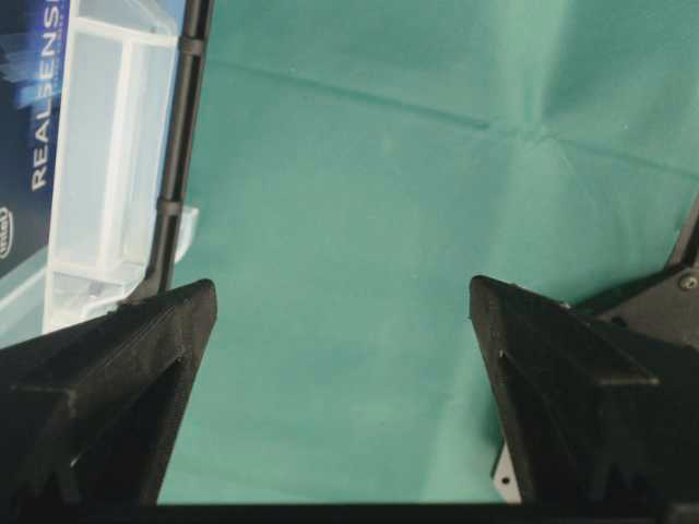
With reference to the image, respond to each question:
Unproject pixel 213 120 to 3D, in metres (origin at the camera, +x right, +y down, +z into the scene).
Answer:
(-0.065, -0.075, 0.354)

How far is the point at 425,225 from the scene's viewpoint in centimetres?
36.9

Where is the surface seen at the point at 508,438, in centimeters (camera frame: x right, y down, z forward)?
(3.1, 3.2, 13.6)

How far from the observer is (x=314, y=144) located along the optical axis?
0.36 metres

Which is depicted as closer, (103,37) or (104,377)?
(104,377)

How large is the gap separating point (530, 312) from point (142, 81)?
116mm

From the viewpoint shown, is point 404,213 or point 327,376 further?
point 327,376

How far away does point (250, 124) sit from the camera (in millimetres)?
354

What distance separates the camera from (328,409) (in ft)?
1.35

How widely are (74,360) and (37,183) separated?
7.91 inches

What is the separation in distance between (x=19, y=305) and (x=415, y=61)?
0.683 feet

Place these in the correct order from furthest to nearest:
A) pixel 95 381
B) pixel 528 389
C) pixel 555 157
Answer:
pixel 555 157, pixel 528 389, pixel 95 381

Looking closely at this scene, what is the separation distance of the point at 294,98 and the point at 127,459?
25.6 centimetres

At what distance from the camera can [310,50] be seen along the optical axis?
339mm

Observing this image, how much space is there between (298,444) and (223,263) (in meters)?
0.12

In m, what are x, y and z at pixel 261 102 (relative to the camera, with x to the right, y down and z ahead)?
(-0.041, -0.083, 0.349)

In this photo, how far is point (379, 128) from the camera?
352 millimetres

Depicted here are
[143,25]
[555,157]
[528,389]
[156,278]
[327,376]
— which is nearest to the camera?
[528,389]

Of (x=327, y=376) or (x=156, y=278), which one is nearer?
(x=156, y=278)

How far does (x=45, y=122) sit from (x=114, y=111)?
0.348ft

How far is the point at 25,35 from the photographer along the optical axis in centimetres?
24.3

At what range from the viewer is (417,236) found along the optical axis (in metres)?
0.37

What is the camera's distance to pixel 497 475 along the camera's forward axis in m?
0.41
